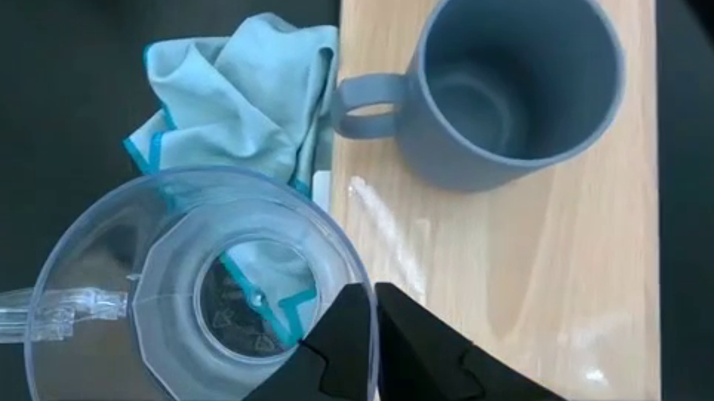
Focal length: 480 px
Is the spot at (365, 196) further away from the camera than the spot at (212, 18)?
no

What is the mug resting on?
A light wooden surface

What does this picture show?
A view from above of a blue-grey mug on a light wooden surface, with a crumpled light blue cloth and a clear plastic container with a handle to its left, and black gripper fingers at the bottom edge.

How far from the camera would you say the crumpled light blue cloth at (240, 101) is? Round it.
Approximately 29cm.

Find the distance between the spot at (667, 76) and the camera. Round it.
Maybe 36cm.

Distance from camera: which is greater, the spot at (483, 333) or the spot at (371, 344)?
The spot at (483, 333) lies farther out.

